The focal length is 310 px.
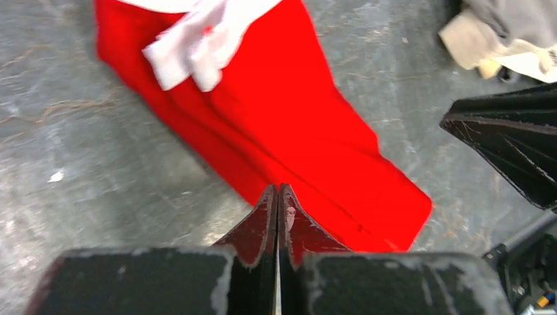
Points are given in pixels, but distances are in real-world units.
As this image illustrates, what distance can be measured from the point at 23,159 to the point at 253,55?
0.12m

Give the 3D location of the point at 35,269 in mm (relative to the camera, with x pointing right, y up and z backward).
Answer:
(-105, -49, -135)

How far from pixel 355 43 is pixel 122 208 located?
0.640ft

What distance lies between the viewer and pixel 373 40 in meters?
0.24

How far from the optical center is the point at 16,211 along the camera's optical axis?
132mm

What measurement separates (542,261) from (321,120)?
1.209 ft

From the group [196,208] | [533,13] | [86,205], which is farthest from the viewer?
[533,13]

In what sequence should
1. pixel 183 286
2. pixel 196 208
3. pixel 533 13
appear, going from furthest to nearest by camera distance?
pixel 533 13 > pixel 196 208 > pixel 183 286

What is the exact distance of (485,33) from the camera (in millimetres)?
257

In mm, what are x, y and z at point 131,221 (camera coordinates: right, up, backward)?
(-73, -32, -154)

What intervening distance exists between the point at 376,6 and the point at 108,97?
0.21 meters

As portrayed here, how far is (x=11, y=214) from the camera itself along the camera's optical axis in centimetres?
13.1

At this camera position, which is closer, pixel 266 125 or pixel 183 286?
pixel 183 286

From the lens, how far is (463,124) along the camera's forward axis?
0.20m

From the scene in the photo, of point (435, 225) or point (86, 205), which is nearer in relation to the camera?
point (86, 205)

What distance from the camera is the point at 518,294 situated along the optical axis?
0.34 meters

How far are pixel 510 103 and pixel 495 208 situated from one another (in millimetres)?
209

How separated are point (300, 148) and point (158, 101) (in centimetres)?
7.8

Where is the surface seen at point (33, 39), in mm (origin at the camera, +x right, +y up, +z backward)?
(-108, 52, -135)

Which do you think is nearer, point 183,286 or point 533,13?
point 183,286

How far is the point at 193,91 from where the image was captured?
14.5 cm

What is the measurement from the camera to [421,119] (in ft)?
0.90

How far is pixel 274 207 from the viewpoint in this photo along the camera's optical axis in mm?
111
